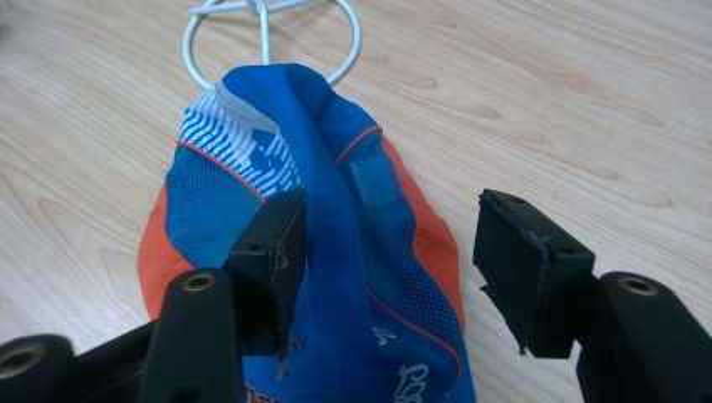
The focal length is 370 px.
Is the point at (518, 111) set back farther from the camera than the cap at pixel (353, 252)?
yep

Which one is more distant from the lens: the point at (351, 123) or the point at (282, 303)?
point at (351, 123)

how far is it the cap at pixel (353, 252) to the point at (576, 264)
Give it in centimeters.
7.0

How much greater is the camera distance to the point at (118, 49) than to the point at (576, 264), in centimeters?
21.5

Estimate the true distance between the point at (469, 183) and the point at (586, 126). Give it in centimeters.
9.9

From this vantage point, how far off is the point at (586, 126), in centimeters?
25.2

